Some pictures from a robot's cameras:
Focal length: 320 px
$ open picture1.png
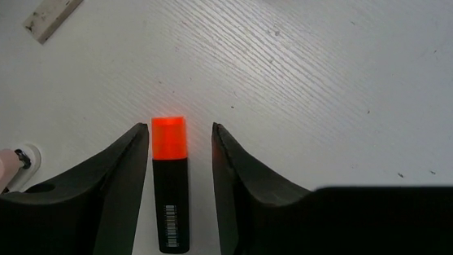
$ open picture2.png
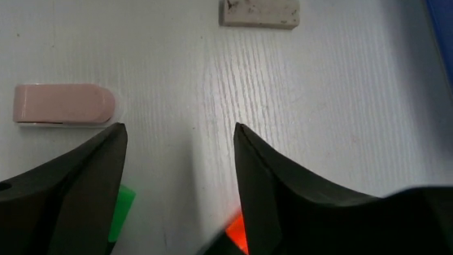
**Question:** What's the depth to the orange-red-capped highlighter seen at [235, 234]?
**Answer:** 20.2 centimeters

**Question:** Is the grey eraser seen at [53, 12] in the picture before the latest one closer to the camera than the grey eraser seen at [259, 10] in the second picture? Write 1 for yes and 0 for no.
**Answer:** 0

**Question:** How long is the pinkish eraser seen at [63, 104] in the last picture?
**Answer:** 6.0 centimeters

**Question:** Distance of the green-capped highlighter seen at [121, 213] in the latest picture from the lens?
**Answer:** 20.2 centimeters

